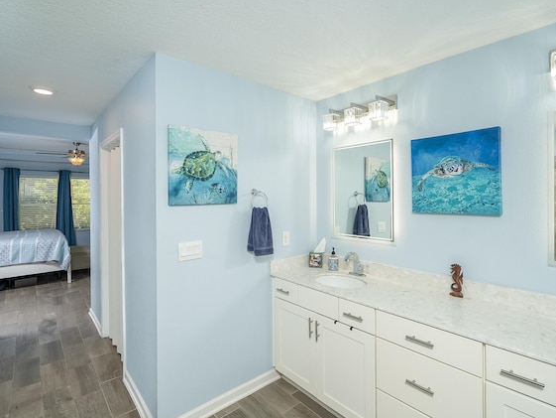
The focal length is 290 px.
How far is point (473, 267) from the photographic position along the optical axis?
72.7 inches

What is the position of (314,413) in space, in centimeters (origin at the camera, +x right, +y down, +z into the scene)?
(25, 141, 204)

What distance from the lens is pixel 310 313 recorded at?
6.88 ft

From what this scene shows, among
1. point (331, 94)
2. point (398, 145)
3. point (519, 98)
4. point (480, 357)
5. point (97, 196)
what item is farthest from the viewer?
point (97, 196)

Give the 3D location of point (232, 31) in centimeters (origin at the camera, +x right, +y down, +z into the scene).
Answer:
(-25, -96, 159)

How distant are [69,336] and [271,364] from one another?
92.8 inches

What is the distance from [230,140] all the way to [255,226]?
65 centimetres

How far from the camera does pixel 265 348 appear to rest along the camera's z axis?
238 cm

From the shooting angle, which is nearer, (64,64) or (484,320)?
(484,320)

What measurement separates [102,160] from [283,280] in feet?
7.40

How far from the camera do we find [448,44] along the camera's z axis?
1776mm

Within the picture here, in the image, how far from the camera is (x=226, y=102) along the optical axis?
83.2 inches

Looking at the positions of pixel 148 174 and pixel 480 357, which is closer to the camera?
pixel 480 357

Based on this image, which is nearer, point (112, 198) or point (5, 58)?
point (5, 58)

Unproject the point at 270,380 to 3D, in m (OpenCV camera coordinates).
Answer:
(-0.07, 1.39, 2.38)

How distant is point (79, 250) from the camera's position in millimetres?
5850

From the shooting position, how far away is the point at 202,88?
1.99 metres

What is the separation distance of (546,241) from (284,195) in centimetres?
167

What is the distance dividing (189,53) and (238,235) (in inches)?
49.5

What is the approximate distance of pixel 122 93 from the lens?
2377 millimetres

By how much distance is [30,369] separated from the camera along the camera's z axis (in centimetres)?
253

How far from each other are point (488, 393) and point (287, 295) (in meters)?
1.30

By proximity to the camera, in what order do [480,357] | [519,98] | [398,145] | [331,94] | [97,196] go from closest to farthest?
[480,357] → [519,98] → [398,145] → [331,94] → [97,196]
